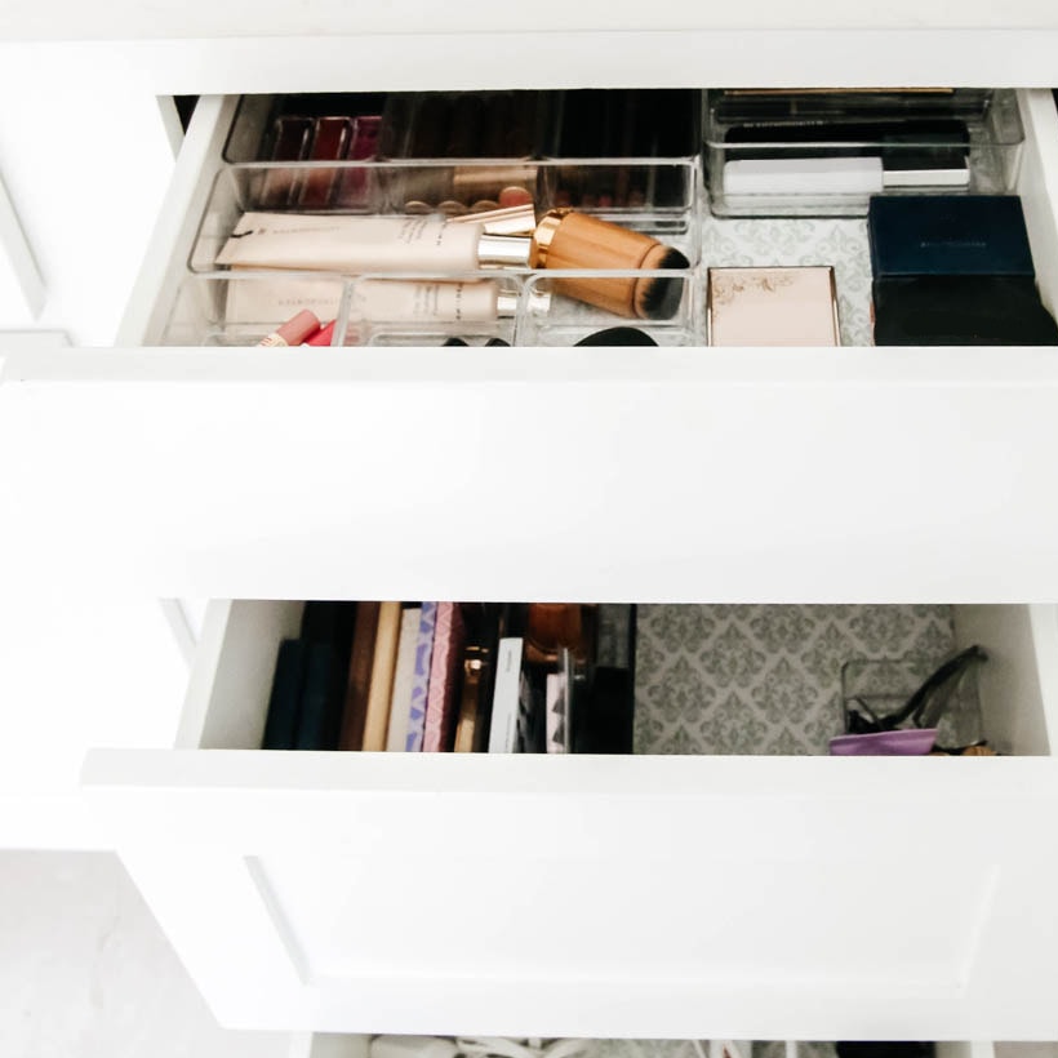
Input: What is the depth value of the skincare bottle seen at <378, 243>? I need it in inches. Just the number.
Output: 42.2
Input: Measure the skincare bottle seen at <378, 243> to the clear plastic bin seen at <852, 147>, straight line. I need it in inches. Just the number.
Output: 9.3
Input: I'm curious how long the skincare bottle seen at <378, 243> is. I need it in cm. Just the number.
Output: 14.1
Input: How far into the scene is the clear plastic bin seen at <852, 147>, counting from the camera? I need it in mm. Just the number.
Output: 1128
